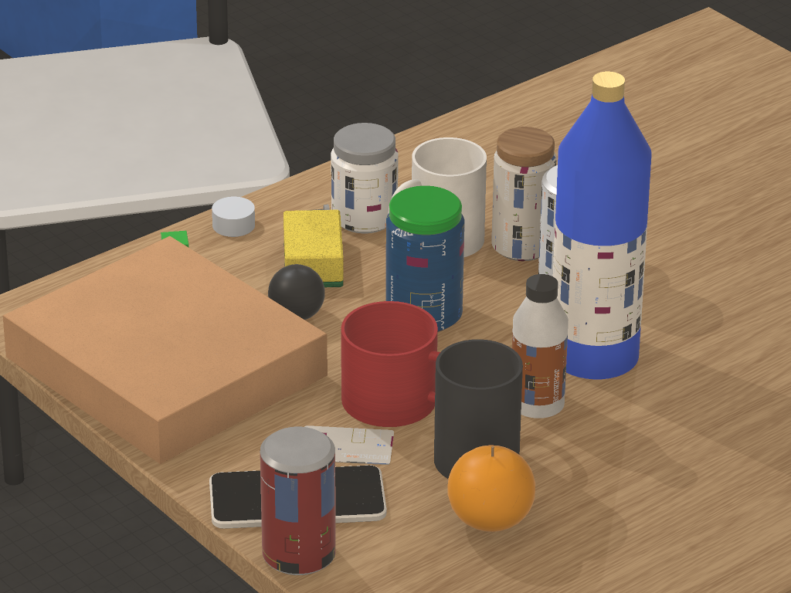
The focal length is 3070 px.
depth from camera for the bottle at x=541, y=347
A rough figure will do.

approximately 2.9 m

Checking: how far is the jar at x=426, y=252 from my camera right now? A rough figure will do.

approximately 3.0 m

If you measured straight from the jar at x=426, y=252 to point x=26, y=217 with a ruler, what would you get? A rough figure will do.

approximately 1.2 m

